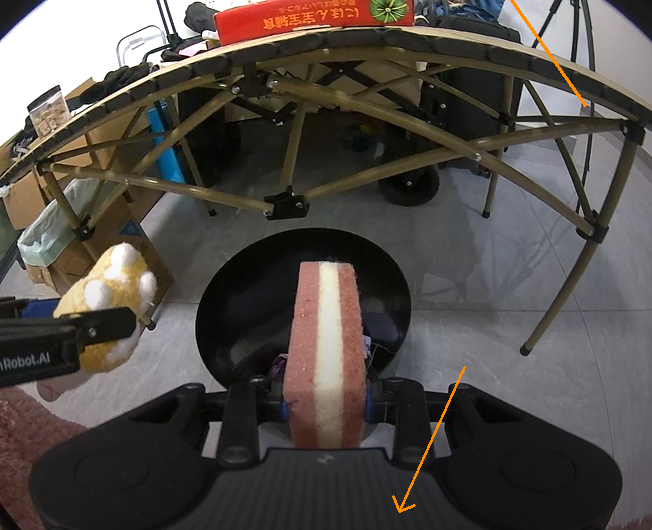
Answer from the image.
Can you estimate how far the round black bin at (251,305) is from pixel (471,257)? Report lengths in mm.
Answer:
540
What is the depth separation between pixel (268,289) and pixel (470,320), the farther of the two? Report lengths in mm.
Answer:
167
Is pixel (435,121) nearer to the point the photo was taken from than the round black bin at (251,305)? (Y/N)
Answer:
N.
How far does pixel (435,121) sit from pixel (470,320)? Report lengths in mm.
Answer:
481
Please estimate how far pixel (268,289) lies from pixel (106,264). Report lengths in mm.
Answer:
244
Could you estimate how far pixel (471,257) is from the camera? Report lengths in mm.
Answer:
672
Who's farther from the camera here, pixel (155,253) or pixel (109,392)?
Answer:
pixel (155,253)
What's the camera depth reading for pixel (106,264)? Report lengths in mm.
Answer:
173
